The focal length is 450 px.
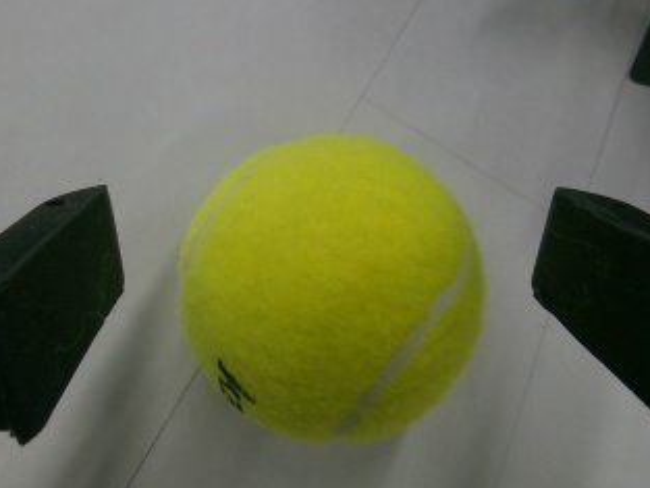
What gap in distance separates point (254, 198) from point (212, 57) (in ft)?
0.31

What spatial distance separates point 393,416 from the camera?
8.1 cm

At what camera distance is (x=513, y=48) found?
19.4cm

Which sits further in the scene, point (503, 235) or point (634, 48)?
point (634, 48)

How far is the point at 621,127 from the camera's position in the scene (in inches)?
7.69

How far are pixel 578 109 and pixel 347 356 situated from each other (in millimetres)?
173

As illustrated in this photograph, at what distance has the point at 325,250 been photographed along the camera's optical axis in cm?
7.4

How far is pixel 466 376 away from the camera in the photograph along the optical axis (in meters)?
0.14

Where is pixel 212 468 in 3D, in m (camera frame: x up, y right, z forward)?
(-0.059, -0.029, 0.116)

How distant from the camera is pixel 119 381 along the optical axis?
116mm

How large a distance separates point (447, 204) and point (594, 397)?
10.7 centimetres

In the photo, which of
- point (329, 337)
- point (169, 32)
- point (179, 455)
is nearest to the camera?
point (329, 337)

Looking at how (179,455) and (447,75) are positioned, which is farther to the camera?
(447,75)

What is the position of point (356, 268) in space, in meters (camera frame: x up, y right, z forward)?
(-0.004, 0.005, 0.074)

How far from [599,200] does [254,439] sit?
0.10 m

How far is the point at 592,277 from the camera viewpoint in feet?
0.27

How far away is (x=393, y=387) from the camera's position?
77 millimetres

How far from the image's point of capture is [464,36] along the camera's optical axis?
0.19m

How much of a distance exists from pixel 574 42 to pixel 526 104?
48 mm

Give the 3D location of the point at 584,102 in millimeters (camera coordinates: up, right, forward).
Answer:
(59, 108, 194)

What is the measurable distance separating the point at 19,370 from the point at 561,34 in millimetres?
233

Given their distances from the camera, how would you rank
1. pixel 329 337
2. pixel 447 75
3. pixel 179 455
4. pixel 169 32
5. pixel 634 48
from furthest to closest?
pixel 634 48
pixel 447 75
pixel 169 32
pixel 179 455
pixel 329 337

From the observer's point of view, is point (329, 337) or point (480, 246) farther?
point (480, 246)
